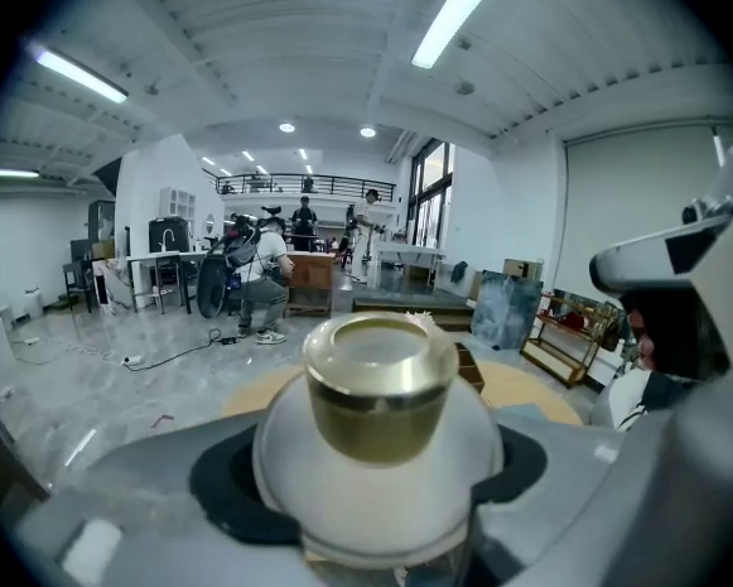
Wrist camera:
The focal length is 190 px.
I need to know which of the spot at (234, 235) and the spot at (226, 335) is farther from the camera. Use a full sentence. -> Of the spot at (234, 235) and the spot at (226, 335), the camera is farther from the spot at (226, 335).
In the actual world, the spot at (413, 140) is how far from the spot at (227, 316)? Give it in feet. Round it. Use a full sentence. -> In the real scene, the spot at (413, 140) and the spot at (227, 316) are separated by 20 ft, point to point.
Can you tell how far the spot at (227, 316) is from the camera? Give it in feet. Round it. Use a full sentence. -> The camera sees the spot at (227, 316) at a depth of 6 ft.
With the spot at (295, 269) as zero, what's the depth of the spot at (413, 140)? Give it in feet. Round it. Use a full sentence. -> Behind the spot at (295, 269), at a greater camera distance, sits the spot at (413, 140), by 9 ft.
How far does the spot at (469, 296) lie from the point of view of this shot? Give it in feet. Round it. Use a full sentence. -> The depth of the spot at (469, 296) is 9 ft.
How far is the spot at (226, 335) from the spot at (234, 235)? Give it in feet. Round it. Use a full sentence. -> The Euclidean distance from the spot at (226, 335) to the spot at (234, 235) measures 3 ft.
Distance of the spot at (309, 277) from camera < 10 ft? (Y/N) -> Y
How far is the spot at (309, 277) located from the spot at (469, 296)? Give it in feet. Round it. Use a full sentence. -> Going straight from the spot at (309, 277) to the spot at (469, 296) covers 8 ft.
